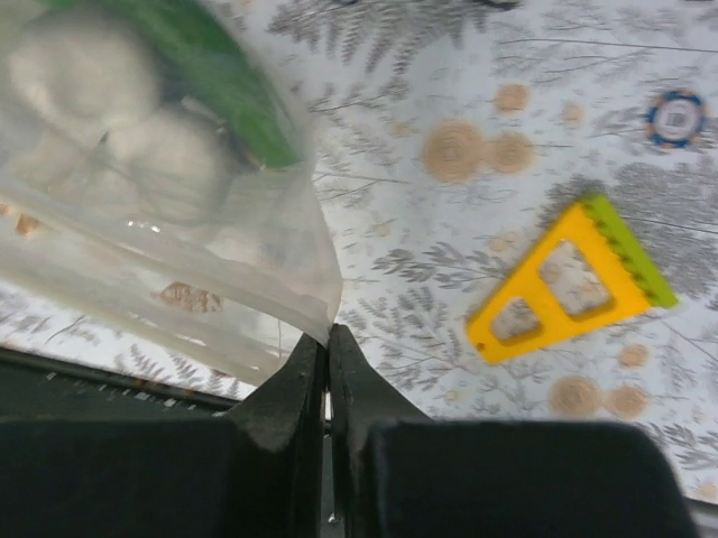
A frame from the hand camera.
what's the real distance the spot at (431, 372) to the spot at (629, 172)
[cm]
21.2 centimetres
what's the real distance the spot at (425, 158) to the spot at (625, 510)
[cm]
35.3 centimetres
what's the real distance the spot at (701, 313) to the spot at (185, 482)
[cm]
44.4 centimetres
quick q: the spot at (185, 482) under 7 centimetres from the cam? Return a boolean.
true
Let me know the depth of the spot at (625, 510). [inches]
1.2 inches
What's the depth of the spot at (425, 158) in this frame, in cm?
36.9 centimetres
